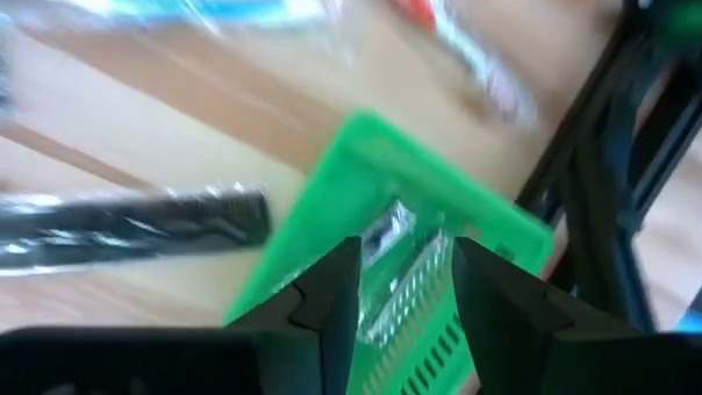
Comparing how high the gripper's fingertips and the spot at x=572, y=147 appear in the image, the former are lower.
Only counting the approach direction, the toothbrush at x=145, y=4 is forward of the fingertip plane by 7.2 centimetres.
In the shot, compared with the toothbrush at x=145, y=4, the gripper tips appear lower.
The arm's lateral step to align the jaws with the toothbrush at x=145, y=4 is 10.2 centimetres to the left.
